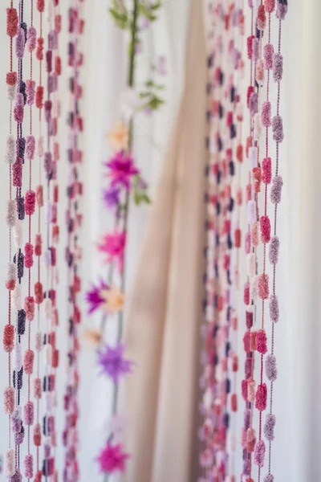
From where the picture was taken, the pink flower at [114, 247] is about 1.31m away.
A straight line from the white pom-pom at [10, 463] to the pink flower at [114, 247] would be 0.44m long.
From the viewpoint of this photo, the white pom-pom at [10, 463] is 0.97m away.
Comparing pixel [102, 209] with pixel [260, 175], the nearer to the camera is pixel [260, 175].
